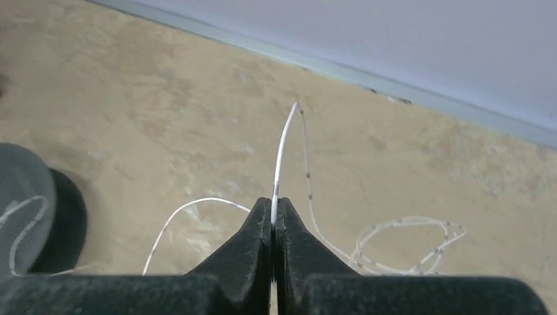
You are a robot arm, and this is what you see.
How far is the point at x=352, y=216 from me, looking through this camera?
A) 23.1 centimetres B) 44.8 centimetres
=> B
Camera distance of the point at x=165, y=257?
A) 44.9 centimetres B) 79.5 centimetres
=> A
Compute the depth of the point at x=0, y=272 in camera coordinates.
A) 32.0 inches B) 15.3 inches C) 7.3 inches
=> B
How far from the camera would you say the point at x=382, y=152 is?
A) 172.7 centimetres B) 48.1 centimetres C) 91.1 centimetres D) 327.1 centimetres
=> B
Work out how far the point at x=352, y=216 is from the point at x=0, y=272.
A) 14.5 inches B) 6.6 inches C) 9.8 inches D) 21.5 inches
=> A
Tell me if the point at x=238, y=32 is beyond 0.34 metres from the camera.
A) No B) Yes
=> B
